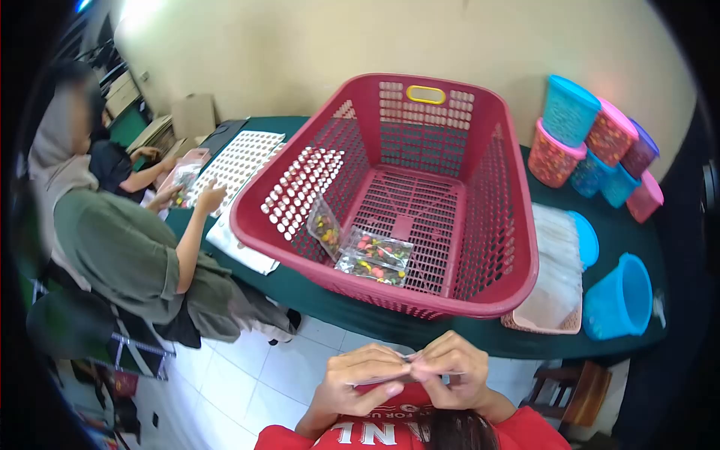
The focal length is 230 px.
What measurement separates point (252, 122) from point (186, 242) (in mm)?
916

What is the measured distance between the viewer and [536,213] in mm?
454

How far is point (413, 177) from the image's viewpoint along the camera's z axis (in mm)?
712

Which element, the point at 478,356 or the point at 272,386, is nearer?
the point at 478,356

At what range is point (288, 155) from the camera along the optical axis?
1.308 feet

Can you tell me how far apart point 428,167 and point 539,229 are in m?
0.392

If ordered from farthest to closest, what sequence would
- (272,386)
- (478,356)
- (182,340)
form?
(272,386), (182,340), (478,356)

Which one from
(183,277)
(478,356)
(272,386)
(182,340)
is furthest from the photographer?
(272,386)

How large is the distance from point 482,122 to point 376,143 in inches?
12.99

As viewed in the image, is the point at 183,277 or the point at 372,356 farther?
the point at 183,277

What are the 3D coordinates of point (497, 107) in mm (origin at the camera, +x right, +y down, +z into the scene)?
(310, -259, 433)

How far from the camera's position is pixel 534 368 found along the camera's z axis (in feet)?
2.746

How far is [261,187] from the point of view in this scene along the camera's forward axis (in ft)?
1.156

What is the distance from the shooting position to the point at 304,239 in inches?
18.97

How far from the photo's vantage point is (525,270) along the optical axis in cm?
21.9

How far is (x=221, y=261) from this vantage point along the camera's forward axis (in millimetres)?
616

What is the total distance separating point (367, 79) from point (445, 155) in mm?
315

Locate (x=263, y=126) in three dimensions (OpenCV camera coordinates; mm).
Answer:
(-510, -456, 1006)

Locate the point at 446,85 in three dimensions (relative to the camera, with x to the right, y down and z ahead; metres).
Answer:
(0.211, -0.343, 0.501)

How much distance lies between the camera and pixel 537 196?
729 millimetres

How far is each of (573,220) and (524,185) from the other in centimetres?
36.5

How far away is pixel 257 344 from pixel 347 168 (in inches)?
45.93
